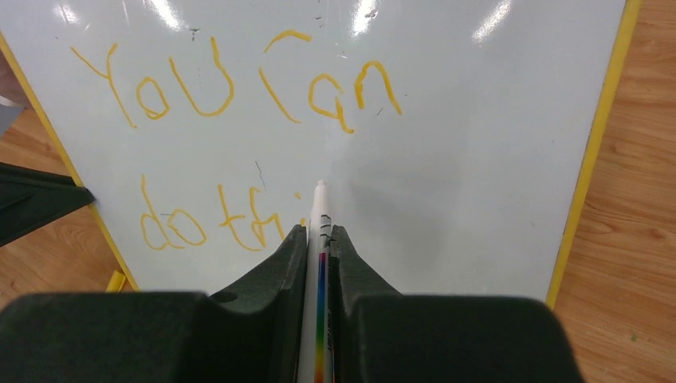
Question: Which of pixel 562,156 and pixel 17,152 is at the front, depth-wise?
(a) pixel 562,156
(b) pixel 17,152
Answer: a

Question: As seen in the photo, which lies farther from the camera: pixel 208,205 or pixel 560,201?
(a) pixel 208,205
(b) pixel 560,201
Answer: a

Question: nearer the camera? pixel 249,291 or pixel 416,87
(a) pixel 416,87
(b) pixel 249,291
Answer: b

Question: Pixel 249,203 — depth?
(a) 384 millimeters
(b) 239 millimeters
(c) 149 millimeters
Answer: b

